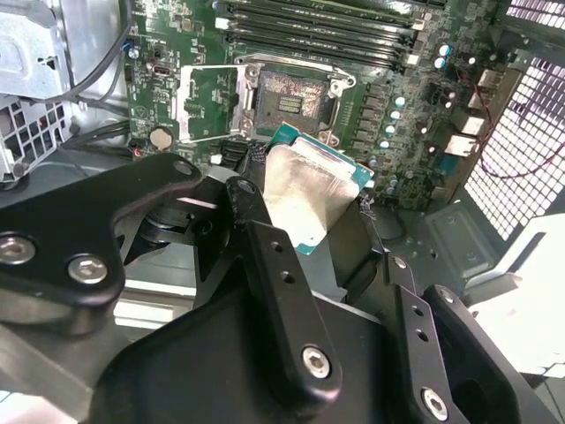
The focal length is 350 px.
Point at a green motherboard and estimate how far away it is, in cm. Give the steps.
Position in the image: (362, 74)
Edge pixels: (130, 105), (469, 105)
Size in the image = 469 - 130 = 339 px
True size ≈ 29.4 cm
Distance from the camera = focal length * true size / size in the image = 350 * 29.4 / 339 = 30.4 cm
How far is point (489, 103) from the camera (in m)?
0.286
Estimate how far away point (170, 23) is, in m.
0.273
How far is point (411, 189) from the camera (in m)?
0.356
